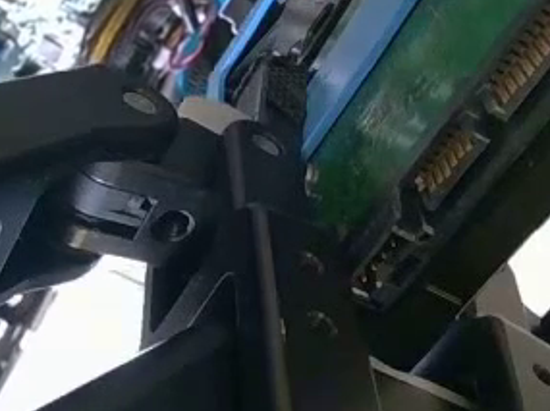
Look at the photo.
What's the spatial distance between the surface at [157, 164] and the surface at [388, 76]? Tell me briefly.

About 4.0 centimeters, straight-line.

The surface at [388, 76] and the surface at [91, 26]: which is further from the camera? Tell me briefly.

The surface at [91, 26] is the farther one.

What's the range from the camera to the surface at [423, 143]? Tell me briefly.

The depth is 10.3 centimeters.

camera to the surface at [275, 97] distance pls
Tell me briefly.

Depth: 13.7 centimeters.

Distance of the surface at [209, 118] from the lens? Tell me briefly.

It's roughly 12.3 centimeters from the lens.

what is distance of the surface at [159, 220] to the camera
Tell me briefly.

Estimated at 10.7 centimeters.

